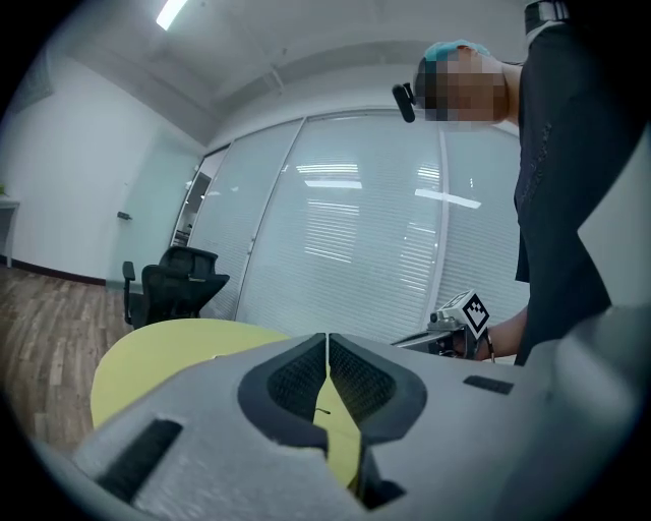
**Question:** How far apart, point to point, are the surface at (x=453, y=219) and the surface at (x=197, y=162)?
**Answer:** 323.3 centimetres

**Question:** Judging from the image, how far is the surface at (x=260, y=274) from the surface at (x=360, y=288)?
**Answer:** 63.1 centimetres

**Question:** Find the depth of the surface at (x=360, y=288).
**Answer:** 73.4 centimetres

**Question:** What distance is the surface at (x=304, y=131) from the camera at?
**Answer:** 109.2 centimetres

**Question:** camera to the surface at (x=453, y=219) distance pls
**Answer:** 62.6 centimetres

**Question:** Figure out whether the surface at (x=197, y=162) or the surface at (x=260, y=274) is nearer the camera.
**Answer:** the surface at (x=260, y=274)

**Question:** Check whether the distance from the camera to the surface at (x=353, y=242) is below 140 centimetres.
**Answer:** yep

**Question:** How much distance separates the camera from the surface at (x=416, y=168)?
**Answer:** 73.2 centimetres

